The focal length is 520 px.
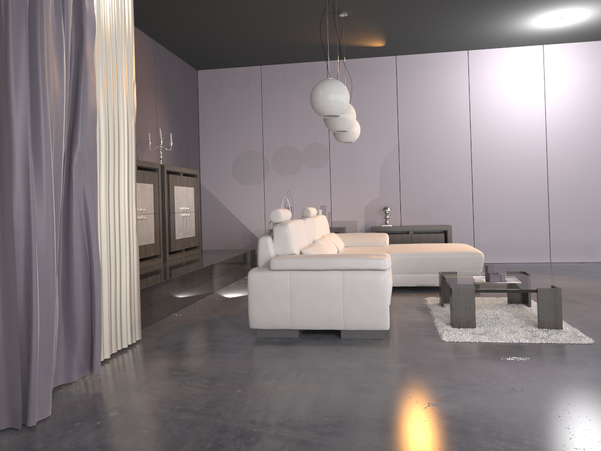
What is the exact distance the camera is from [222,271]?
570cm

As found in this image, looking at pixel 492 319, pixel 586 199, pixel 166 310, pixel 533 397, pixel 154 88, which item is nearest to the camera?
pixel 533 397

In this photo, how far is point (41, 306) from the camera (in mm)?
2214

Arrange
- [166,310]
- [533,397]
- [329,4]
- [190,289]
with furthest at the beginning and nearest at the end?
1. [329,4]
2. [190,289]
3. [166,310]
4. [533,397]

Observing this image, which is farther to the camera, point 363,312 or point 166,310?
point 166,310

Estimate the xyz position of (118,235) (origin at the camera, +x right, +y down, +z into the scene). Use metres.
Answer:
(-1.13, 0.22, 3.23)

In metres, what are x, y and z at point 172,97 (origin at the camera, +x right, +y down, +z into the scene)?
(-1.73, -1.38, 7.03)

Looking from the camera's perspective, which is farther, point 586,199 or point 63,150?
point 586,199

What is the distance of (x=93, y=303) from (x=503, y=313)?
9.66 ft

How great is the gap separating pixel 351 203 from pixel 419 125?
147 cm

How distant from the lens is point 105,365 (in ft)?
9.68

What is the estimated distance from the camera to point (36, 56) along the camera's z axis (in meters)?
2.25

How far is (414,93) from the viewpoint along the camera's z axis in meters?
7.45

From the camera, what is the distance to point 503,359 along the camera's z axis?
286 centimetres

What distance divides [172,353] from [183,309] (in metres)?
1.40

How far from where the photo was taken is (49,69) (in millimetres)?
2336

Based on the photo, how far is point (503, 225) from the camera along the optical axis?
23.7 ft

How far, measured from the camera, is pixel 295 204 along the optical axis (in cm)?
771

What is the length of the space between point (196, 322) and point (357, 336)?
132cm

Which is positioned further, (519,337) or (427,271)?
(427,271)

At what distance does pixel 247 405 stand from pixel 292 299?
1164 millimetres

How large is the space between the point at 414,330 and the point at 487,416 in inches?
57.4

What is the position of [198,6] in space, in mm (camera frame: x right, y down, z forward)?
(-1075, -2030, 5454)
